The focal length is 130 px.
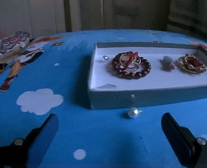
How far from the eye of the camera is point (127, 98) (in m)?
0.154

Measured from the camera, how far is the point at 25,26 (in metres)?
0.873

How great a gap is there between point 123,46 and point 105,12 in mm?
733

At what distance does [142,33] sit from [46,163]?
497 millimetres

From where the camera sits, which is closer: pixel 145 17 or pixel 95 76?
pixel 95 76

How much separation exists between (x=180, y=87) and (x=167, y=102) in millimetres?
29

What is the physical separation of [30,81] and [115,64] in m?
0.171

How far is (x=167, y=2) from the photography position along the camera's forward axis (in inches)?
30.30

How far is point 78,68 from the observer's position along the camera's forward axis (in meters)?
0.262

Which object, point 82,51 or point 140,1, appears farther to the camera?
point 140,1

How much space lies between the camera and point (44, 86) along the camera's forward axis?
8.56 inches

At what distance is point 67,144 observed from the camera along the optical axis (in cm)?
12.9

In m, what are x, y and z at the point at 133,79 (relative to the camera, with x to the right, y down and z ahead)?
(0.050, -0.007, 0.217)

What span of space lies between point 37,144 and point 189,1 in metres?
0.874

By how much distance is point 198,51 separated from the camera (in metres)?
0.283

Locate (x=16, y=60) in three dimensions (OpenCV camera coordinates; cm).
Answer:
(-25.4, -6.5, 31.1)

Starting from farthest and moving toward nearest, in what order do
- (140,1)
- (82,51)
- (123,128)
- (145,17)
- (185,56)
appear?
(145,17) > (140,1) > (82,51) > (185,56) > (123,128)

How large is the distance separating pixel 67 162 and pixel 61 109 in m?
0.080

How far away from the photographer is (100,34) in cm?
45.1

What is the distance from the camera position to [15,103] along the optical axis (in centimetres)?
18.2

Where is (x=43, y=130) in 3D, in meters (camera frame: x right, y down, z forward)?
(-0.046, 0.036, 0.088)

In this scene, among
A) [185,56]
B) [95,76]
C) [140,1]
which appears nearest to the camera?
[95,76]

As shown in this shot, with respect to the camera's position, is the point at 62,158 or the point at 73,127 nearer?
the point at 62,158
